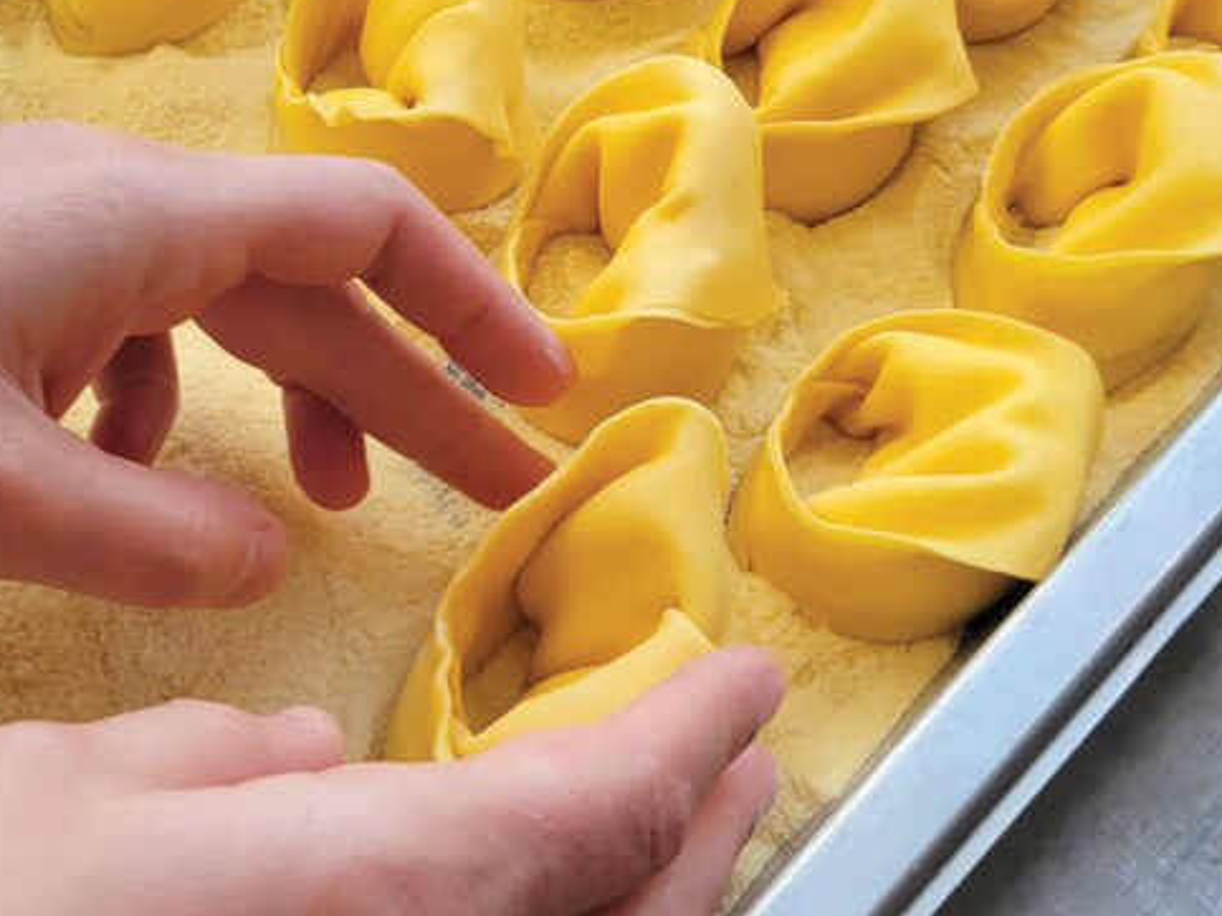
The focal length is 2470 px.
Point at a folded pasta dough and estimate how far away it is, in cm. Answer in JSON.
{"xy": [654, 234], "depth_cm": 38.4}
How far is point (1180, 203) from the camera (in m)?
0.393
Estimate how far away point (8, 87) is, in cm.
42.7
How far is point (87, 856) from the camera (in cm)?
26.5
